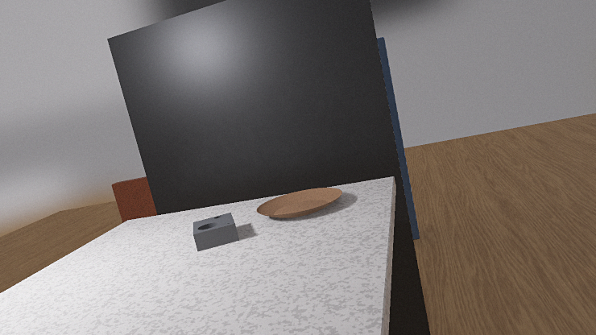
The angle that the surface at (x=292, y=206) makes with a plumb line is 88 deg.
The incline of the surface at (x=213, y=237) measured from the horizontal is 90 deg.
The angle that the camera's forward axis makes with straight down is 81 deg.
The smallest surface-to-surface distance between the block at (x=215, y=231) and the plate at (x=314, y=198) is 5.7 cm.
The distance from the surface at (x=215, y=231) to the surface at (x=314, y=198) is 29.5 cm.
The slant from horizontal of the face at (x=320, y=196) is 23 deg.
